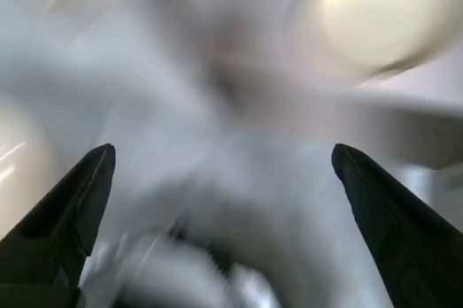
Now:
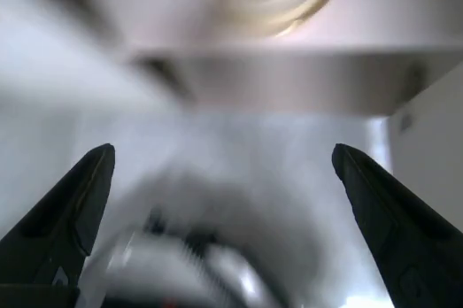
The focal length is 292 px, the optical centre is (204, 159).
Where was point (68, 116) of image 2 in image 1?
[98, 108]
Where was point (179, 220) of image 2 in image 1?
[194, 230]
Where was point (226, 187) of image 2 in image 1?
[247, 204]
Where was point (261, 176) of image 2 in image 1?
[285, 199]
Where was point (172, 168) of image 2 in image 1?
[195, 177]
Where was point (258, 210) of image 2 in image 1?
[277, 232]
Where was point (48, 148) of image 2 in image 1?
[74, 137]
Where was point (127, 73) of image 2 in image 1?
[189, 83]
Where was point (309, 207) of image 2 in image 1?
[329, 238]
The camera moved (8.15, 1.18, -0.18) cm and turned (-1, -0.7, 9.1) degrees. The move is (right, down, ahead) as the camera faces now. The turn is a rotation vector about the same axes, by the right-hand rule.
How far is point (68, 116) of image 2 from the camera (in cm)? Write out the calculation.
Same point in image 1: (98, 108)
Lens distortion: small
With the camera's turn undone = (98, 108) rotated by (1, 0.7, -9.1) degrees = (95, 120)
Parallax in x = 95 - 68 = 27 px
Pixels from centre = 95 - 204 = -109 px
Depth = (focal length * move right - pixels from centre * move ahead) / parallax = (292 * 8.15 - (-109) * (-0.18)) / 27 = (2379.8 - 19.62) / 27 = 2360.18 / 27 = 87.4 cm
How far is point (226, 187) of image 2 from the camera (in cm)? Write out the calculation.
Same point in image 1: (247, 204)
Lens distortion: small
With the camera's turn undone = (247, 204) rotated by (1, 0.7, -9.1) degrees = (257, 191)
Parallax in x = 257 - 226 = 31 px
Pixels from centre = 257 - 204 = 53 px
Depth = (focal length * move right - pixels from centre * move ahead) / parallax = (292 * 8.15 - 53 * (-0.18)) / 31 = (2379.8 - (-9.54)) / 31 = 2389.34 / 31 = 77.1 cm
